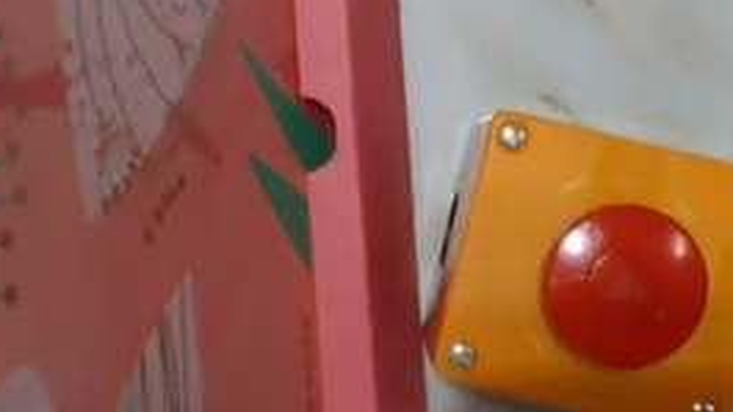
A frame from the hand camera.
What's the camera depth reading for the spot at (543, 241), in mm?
~321 millimeters.
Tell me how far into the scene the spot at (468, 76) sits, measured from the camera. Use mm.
~383 millimeters.
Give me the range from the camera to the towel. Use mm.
I don't see the towel anywhere in the frame.
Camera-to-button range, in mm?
~303 millimeters.
